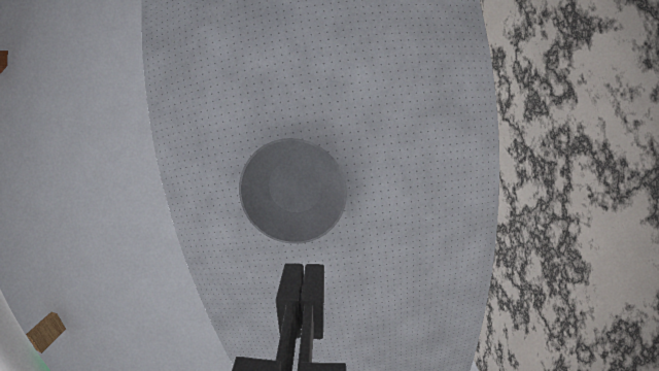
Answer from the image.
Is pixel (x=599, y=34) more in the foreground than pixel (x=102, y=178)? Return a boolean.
true

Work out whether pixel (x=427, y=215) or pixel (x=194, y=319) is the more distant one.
pixel (x=194, y=319)

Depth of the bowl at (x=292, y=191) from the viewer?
14.3 inches

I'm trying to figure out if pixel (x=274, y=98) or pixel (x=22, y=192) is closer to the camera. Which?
pixel (x=274, y=98)

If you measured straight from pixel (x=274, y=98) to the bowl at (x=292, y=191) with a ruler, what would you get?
4.9 inches

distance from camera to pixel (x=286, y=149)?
13.3 inches

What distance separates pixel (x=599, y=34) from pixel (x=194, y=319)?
72.3 inches

